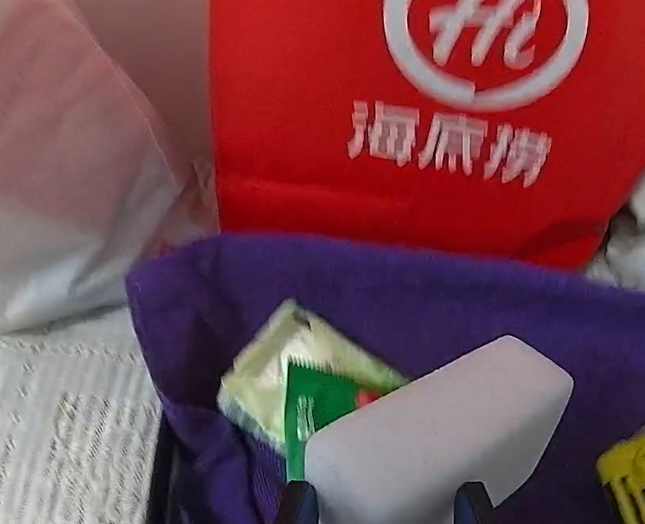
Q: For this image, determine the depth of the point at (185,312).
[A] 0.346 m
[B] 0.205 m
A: B
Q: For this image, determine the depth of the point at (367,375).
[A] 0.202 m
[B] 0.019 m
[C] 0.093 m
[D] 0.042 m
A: A
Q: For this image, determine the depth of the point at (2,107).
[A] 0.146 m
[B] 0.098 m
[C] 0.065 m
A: A
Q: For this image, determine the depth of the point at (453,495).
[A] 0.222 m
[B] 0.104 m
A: B
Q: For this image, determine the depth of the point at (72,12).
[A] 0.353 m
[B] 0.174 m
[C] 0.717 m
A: B
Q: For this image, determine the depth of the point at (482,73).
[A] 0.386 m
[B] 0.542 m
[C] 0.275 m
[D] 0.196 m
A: D
